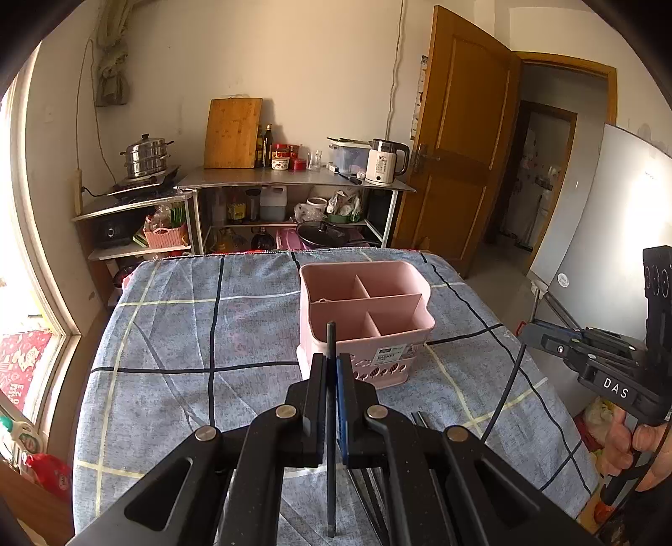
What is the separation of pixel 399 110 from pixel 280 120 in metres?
0.787

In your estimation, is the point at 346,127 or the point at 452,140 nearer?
the point at 452,140

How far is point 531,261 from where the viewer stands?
7.469 ft

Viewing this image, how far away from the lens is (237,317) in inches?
15.79

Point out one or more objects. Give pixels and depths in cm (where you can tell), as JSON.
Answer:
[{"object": "blue checked cloth", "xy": [188, 335], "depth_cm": 35.5}, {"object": "thin dark chopstick", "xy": [330, 421]}, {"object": "pink utensil basket", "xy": [366, 319], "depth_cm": 30.1}]

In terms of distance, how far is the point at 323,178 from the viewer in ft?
4.026

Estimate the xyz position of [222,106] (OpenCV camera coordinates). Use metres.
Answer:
(-0.632, -1.073, 1.093)

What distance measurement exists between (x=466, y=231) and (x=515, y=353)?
156.3 centimetres

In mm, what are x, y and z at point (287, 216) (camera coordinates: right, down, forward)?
(-284, -482, 1547)

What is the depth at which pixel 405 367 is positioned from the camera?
33.3 cm

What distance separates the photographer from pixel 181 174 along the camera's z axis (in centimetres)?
127.7

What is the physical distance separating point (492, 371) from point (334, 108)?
1597 millimetres

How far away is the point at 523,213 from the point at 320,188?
10.300 feet

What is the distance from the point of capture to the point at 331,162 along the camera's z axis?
1.479 metres

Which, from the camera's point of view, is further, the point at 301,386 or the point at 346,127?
the point at 346,127

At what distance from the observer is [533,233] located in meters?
3.011

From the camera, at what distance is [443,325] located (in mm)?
445

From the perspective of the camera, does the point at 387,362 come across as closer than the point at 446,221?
Yes
